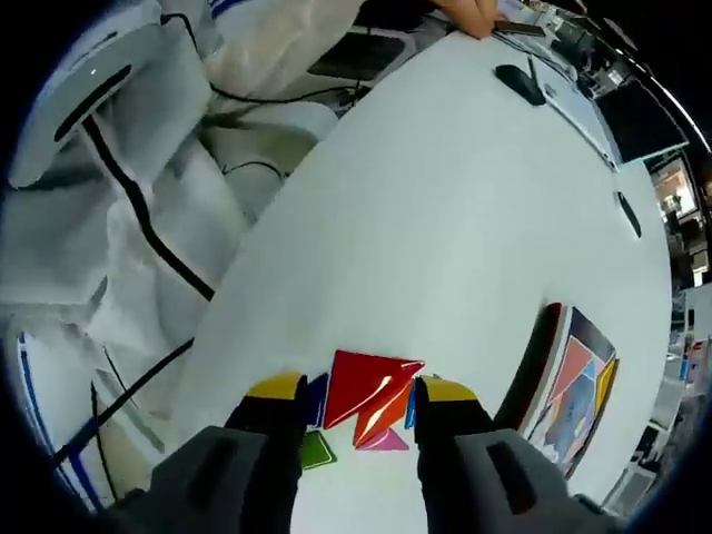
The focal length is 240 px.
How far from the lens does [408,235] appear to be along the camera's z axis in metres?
0.162

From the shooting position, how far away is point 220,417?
0.128 metres

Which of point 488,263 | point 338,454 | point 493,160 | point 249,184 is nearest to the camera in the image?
point 338,454

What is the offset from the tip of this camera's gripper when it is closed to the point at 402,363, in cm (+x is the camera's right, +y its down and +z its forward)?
(1.6, 0.6, 1.6)

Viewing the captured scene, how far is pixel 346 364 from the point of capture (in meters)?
0.142

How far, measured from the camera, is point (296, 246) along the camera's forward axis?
155mm

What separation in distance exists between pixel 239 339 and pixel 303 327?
47 mm

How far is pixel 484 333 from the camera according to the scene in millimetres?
151

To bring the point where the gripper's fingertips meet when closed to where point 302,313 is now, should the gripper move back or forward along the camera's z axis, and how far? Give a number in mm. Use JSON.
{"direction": "forward", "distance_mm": 20}

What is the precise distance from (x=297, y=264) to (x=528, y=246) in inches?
7.57

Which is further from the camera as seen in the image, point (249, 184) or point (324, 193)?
point (249, 184)

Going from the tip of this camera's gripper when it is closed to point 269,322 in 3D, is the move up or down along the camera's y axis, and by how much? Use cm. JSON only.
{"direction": "up", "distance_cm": 2.0}

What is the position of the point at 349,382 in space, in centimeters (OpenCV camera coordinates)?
(-0.7, 7.4, 14.0)

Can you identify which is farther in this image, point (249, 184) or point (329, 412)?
point (249, 184)

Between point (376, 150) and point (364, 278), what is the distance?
10.6cm

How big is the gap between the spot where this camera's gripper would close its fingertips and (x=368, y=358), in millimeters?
17

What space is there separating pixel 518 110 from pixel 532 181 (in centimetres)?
13.9

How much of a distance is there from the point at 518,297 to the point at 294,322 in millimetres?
172

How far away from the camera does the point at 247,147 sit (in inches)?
9.37

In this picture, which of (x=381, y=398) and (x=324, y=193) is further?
(x=324, y=193)

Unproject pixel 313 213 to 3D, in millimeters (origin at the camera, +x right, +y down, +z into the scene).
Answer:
(-33, -40, 161)

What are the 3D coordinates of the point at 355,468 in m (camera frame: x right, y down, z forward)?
(-0.003, 0.148, 0.127)

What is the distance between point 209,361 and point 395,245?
0.159m

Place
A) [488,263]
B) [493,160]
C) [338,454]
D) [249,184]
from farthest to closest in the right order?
[249,184], [493,160], [488,263], [338,454]

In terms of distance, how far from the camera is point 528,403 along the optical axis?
123mm

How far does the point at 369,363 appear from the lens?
0.469ft

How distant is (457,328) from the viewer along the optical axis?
151 mm
